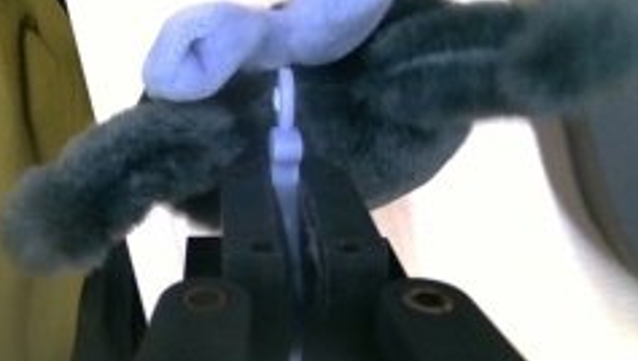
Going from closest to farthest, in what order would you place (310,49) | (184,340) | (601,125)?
(184,340) → (310,49) → (601,125)

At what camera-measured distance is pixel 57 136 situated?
0.28 meters

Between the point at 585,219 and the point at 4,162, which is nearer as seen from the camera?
the point at 585,219

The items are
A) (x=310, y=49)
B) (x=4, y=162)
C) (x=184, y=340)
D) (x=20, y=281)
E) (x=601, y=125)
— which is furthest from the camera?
(x=20, y=281)

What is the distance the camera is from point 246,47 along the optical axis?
0.10m

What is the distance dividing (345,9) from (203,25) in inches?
0.97

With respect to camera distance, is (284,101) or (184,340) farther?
(284,101)

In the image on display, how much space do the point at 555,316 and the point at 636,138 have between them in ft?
0.21

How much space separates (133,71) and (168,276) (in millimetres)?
83

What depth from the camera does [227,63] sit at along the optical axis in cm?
9.9

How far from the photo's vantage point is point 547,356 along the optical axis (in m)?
0.22

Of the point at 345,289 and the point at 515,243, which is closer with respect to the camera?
the point at 345,289

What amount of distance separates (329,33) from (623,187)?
0.14 m

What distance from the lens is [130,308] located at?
0.905ft

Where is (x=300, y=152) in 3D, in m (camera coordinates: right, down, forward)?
(-0.004, -0.005, 0.112)

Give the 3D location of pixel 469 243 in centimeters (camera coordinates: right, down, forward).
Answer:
(5.1, 2.2, 21.5)

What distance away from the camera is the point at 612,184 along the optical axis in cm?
20.2

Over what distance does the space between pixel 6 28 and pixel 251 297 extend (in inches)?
9.63

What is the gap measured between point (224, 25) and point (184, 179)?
0.102ft

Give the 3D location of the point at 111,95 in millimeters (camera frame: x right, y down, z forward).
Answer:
(-81, -33, 219)

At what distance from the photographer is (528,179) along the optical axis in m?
0.21

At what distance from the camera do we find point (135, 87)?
0.22 m

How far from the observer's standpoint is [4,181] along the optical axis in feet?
0.86
